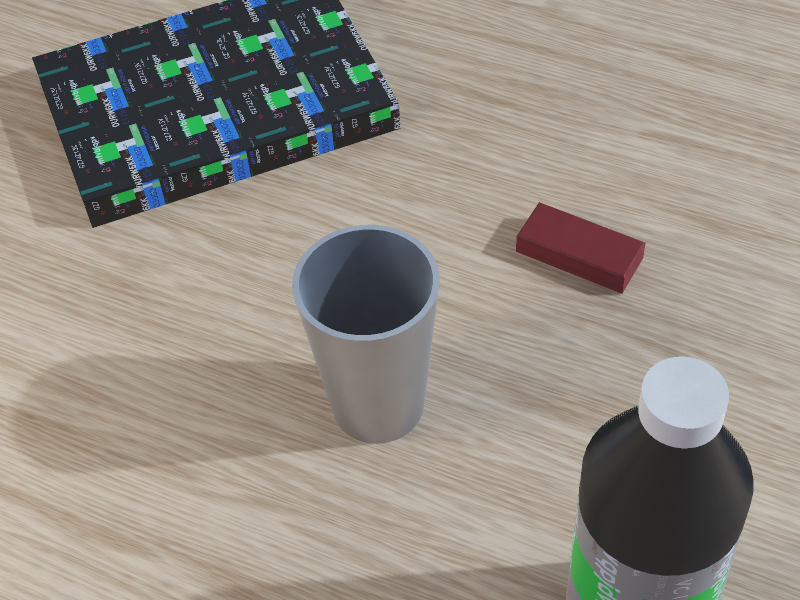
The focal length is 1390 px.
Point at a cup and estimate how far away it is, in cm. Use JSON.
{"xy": [370, 301], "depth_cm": 68.4}
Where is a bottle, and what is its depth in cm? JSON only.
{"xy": [662, 493], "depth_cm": 49.9}
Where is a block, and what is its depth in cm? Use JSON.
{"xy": [580, 247], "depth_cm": 74.9}
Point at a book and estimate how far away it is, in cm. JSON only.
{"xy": [211, 100], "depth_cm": 82.1}
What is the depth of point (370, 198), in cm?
79.7
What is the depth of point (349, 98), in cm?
81.7
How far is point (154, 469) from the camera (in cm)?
69.4
